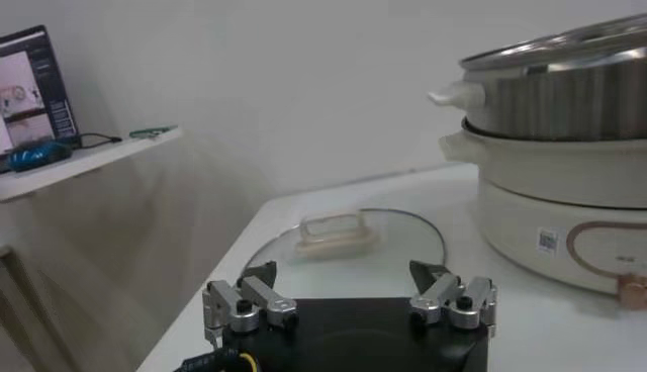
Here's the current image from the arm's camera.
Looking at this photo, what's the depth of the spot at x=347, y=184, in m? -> approx. 0.749 meters
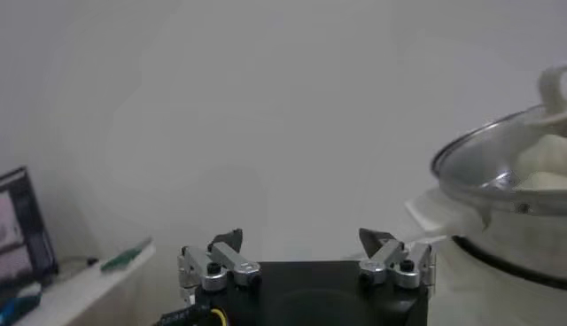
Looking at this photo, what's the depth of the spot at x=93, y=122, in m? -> approx. 0.678 meters
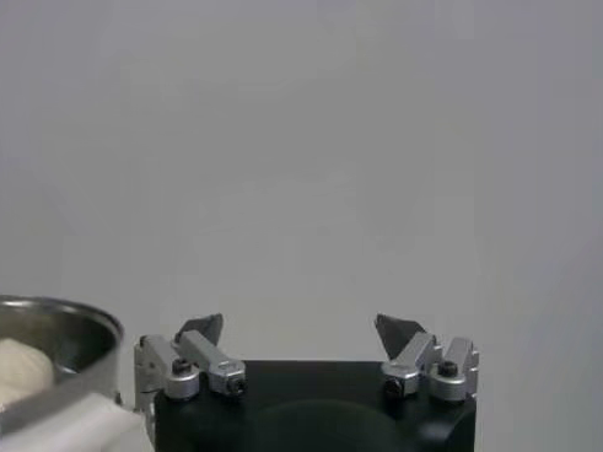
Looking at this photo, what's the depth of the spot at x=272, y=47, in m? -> approx. 0.547 meters
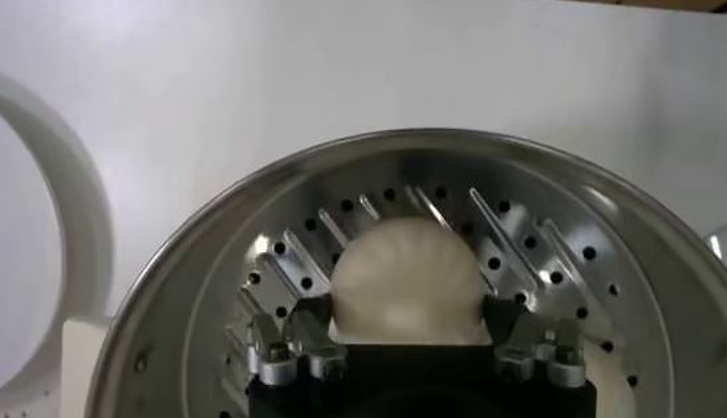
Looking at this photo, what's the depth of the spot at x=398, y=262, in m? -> approx. 0.227 meters
